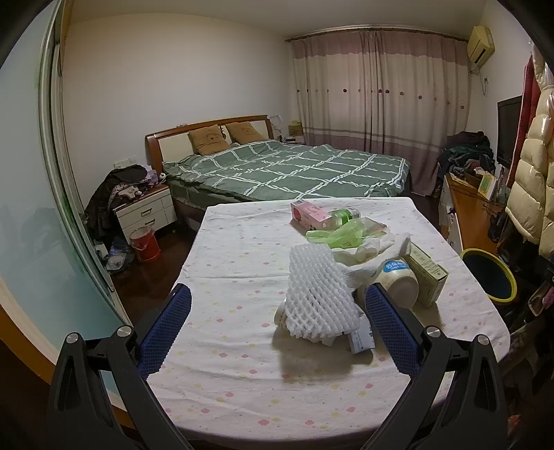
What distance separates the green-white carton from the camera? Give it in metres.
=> The distance from the camera to the green-white carton comes out to 0.26 meters.
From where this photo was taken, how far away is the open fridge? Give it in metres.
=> I don't see the open fridge anywhere in the frame.
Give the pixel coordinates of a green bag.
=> [336, 236]
